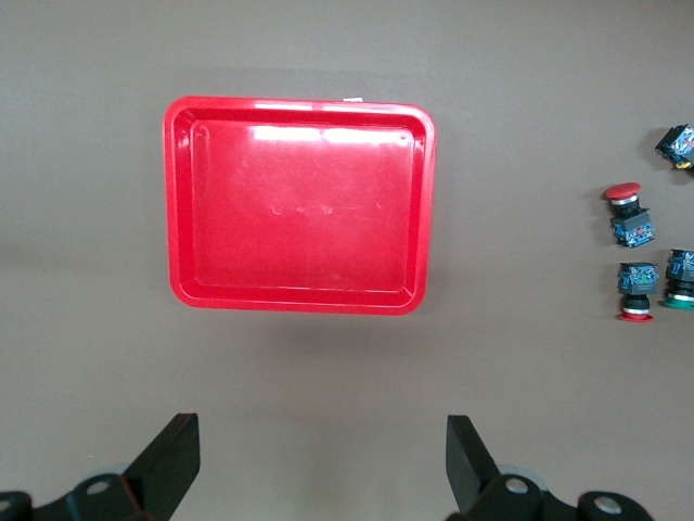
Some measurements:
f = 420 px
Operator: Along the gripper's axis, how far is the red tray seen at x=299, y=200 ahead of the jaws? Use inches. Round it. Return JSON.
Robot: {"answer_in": 16}
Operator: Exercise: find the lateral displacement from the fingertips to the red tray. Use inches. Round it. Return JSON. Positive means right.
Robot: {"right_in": -2}
